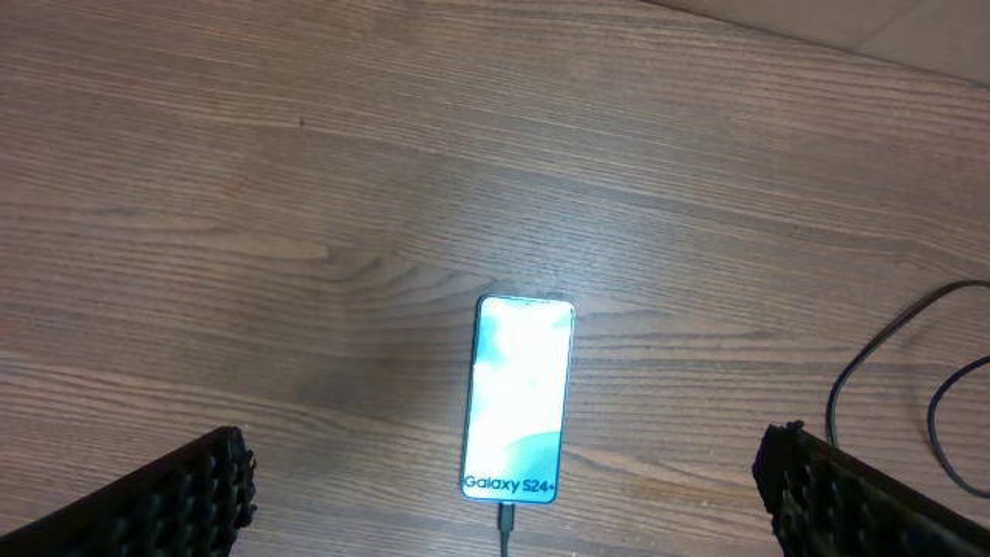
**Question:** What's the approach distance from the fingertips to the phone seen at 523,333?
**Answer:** 0.263 m.

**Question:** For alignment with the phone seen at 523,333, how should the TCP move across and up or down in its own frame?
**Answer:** Right by 0.020 m, down by 0.138 m.

